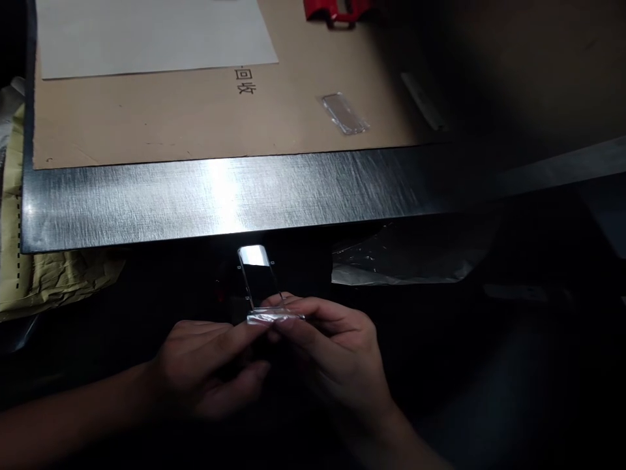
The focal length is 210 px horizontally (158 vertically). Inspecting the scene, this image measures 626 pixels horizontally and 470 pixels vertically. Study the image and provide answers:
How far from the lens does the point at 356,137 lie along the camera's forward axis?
31.4 centimetres

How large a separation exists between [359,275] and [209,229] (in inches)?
17.16

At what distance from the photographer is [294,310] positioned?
18.3cm

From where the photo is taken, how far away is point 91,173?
6.21 inches

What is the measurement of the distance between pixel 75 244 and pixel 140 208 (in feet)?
0.288

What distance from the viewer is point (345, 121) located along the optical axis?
311 mm

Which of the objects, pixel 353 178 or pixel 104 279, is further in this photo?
pixel 104 279

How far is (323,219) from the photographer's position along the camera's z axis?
0.273m

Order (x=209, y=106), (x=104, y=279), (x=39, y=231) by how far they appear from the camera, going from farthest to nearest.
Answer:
(x=104, y=279), (x=209, y=106), (x=39, y=231)

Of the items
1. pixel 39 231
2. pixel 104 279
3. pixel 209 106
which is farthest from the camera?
pixel 104 279

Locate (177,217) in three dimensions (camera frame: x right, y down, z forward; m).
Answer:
(-0.144, -0.027, 0.196)

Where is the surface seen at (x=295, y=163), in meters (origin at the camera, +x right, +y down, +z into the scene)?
(-0.021, -0.119, 0.274)

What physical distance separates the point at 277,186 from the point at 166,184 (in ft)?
0.444

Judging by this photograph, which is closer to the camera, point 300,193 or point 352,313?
point 352,313

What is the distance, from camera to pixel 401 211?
1.037 ft

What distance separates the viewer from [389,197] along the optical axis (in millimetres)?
316

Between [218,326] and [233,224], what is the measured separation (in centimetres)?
13.9

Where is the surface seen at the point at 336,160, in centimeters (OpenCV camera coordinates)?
(2.6, -12.6, 29.8)

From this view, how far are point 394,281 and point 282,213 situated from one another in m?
0.398

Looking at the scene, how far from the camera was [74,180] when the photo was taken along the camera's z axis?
14.8cm

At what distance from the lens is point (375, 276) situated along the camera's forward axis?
56.5 centimetres

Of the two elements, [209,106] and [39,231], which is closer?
[39,231]

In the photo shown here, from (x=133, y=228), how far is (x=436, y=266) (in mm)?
634
